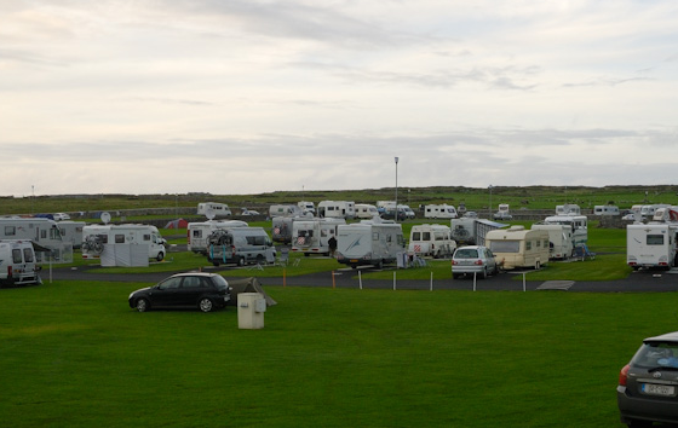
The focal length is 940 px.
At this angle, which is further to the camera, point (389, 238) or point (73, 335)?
point (389, 238)

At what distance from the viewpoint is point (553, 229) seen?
5989 centimetres

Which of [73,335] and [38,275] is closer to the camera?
[73,335]

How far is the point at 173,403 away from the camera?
18620 millimetres

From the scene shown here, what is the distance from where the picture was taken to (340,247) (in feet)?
191

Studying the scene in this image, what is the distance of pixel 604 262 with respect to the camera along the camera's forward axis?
184 ft

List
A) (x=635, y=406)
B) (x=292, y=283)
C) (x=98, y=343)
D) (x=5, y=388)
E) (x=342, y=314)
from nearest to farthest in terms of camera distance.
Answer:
(x=635, y=406), (x=5, y=388), (x=98, y=343), (x=342, y=314), (x=292, y=283)

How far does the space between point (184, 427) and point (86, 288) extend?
3299 centimetres

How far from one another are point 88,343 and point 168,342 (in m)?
2.26

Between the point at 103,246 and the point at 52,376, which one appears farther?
the point at 103,246

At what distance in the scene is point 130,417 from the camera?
17.3 metres

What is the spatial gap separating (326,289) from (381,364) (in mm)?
21585

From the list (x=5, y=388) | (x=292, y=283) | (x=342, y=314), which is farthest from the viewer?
(x=292, y=283)

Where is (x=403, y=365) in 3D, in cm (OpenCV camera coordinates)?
(159, 374, 2296)

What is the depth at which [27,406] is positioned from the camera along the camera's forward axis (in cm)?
1850

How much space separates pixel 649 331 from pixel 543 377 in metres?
8.89

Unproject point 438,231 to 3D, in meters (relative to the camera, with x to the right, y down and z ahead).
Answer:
(7.21, 1.27, 67.73)

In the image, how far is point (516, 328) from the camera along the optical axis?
1173 inches

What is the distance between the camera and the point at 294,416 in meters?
17.1

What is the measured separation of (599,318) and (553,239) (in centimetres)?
2856

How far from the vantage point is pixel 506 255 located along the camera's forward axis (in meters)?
54.4

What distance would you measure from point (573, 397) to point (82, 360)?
12.8 m

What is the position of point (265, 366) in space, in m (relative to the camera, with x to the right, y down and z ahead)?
(-1.79, 3.76, 23.09)
